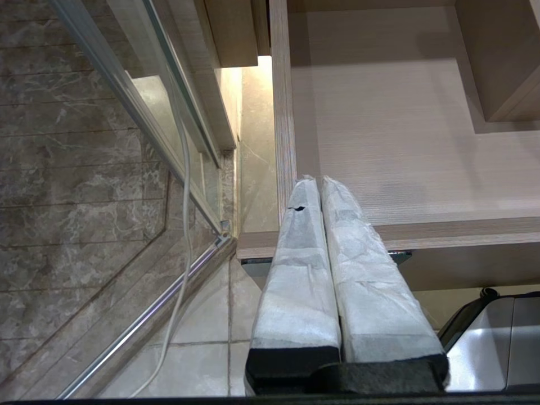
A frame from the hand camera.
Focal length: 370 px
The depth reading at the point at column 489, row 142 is 17 inches.
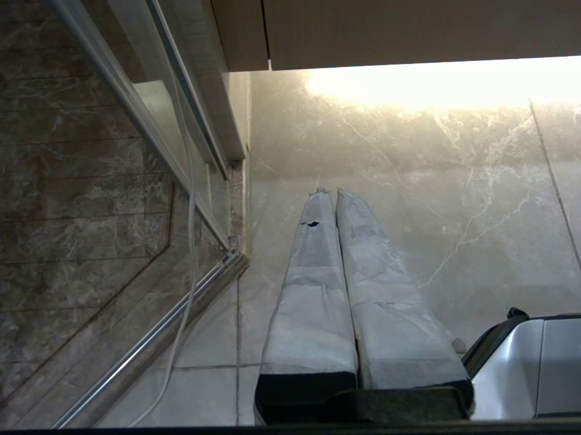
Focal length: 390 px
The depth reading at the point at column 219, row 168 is 26 inches.
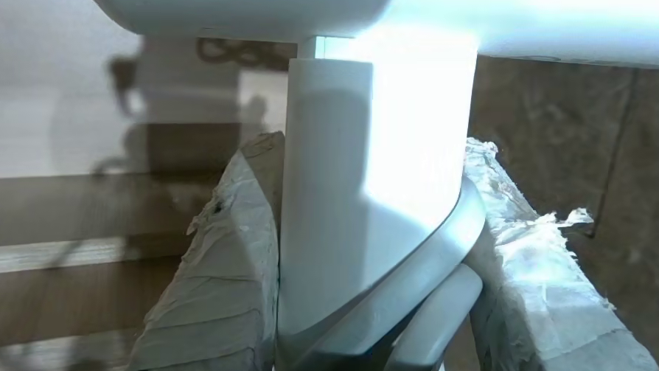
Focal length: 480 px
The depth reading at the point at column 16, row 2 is 13 inches.
